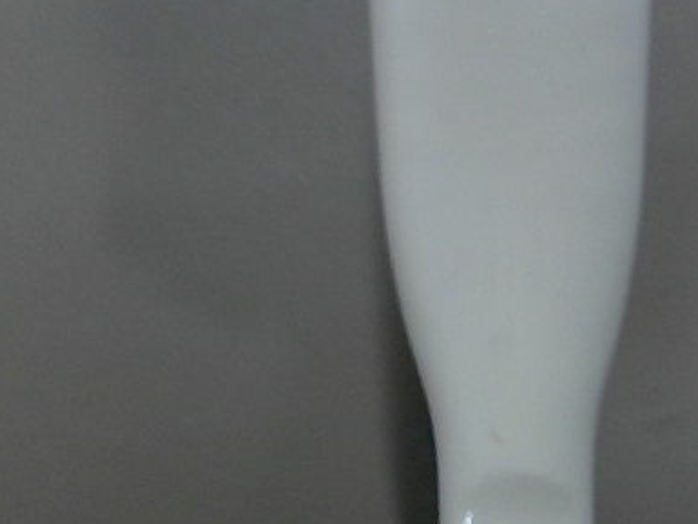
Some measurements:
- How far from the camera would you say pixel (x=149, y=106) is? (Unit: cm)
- about 27.8 centimetres
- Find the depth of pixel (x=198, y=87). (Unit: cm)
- about 27.5 centimetres
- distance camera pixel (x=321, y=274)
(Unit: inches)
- about 10.8 inches
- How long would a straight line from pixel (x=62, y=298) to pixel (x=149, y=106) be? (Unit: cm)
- about 7.0 centimetres
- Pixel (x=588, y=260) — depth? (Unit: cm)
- about 11.5 centimetres
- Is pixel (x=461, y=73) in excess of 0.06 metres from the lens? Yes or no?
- yes
